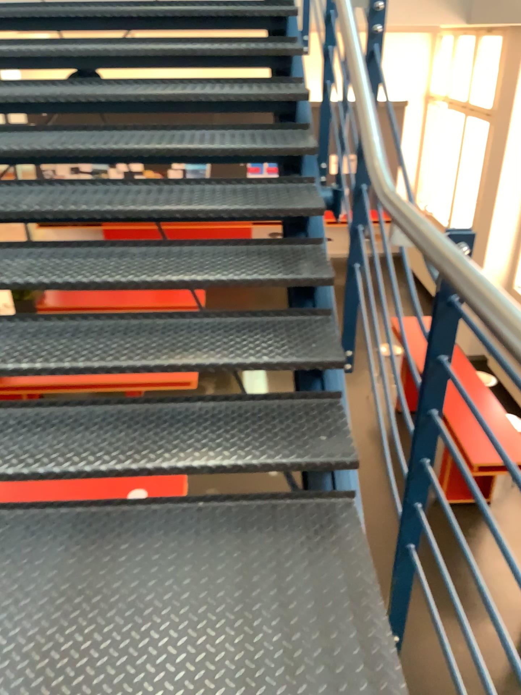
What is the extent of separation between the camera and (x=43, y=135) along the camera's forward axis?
2426 mm

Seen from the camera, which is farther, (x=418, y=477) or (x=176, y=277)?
(x=176, y=277)

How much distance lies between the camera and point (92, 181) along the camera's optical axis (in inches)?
93.3

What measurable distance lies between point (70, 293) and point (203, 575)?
1.11 metres

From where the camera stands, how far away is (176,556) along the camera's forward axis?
161 centimetres

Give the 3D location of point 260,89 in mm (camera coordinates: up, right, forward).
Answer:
(1196, 5, 2799)

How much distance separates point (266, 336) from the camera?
2.03 meters

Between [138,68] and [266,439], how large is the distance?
2.06 meters

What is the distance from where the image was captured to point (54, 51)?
282 centimetres

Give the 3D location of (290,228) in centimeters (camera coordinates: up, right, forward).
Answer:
(44, 12, 229)

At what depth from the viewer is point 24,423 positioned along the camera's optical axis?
187cm

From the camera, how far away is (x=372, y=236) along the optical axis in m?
1.65

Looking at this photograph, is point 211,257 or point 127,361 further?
point 211,257

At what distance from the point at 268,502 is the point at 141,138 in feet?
5.48

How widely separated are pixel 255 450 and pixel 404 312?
65 cm

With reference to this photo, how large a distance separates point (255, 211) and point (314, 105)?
2.15ft

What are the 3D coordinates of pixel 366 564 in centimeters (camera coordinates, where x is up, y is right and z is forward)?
(-61, 29, 160)

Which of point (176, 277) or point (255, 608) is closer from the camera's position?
point (255, 608)

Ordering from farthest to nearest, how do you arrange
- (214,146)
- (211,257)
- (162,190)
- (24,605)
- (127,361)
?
(214,146), (162,190), (211,257), (127,361), (24,605)

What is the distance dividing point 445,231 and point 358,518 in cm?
104

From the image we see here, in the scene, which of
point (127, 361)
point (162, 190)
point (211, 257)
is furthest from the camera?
point (162, 190)

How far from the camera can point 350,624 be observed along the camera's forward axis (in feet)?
4.68

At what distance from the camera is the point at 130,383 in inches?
73.5
